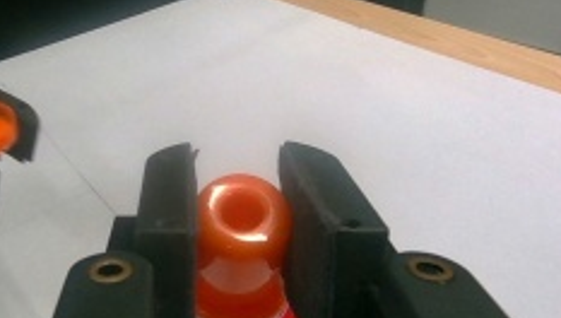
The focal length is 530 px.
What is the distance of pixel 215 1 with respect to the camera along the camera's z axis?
57.3cm

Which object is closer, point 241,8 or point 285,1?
point 241,8

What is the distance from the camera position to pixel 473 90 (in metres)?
0.406

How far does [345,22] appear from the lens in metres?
0.556

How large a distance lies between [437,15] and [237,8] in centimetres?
140.7

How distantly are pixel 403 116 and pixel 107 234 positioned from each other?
0.706 ft

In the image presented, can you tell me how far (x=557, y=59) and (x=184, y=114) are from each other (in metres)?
0.322

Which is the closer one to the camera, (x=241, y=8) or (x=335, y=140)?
(x=335, y=140)

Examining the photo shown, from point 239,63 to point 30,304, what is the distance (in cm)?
27.3

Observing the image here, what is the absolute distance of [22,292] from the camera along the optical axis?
250 mm

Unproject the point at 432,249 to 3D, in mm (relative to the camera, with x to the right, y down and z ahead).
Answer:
(74, 45, 278)

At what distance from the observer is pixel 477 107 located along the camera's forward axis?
38.8cm

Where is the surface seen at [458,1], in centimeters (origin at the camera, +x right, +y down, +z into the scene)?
(54.5, -49.5, 174.9)

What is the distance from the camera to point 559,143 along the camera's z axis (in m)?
0.351

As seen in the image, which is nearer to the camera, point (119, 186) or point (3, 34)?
point (119, 186)

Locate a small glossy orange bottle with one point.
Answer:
(239, 232)

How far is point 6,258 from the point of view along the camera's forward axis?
0.880ft

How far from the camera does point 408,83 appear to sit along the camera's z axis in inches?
16.44
